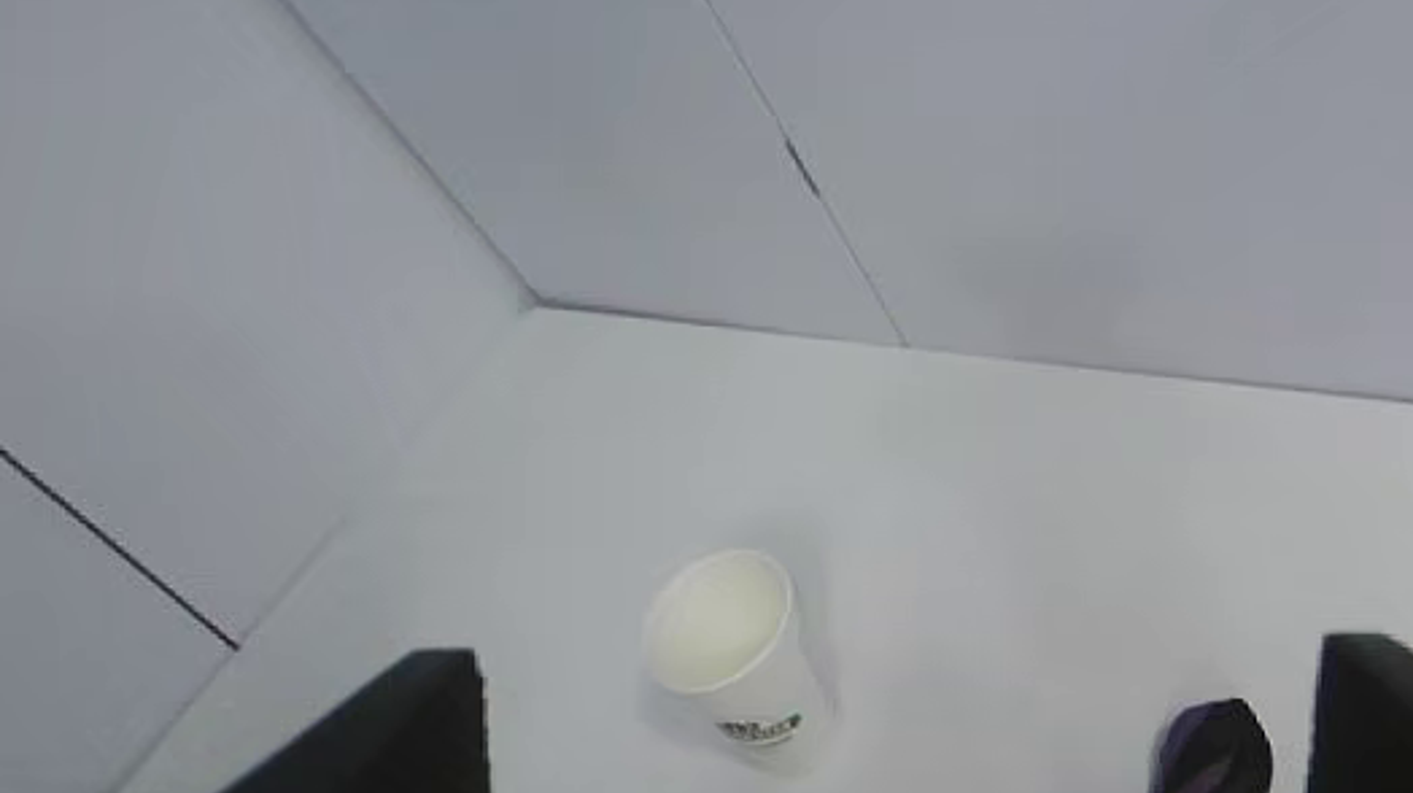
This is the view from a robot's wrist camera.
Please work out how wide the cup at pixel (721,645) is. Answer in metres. 0.069
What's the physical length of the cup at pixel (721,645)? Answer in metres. 0.116
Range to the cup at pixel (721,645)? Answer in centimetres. 71.8
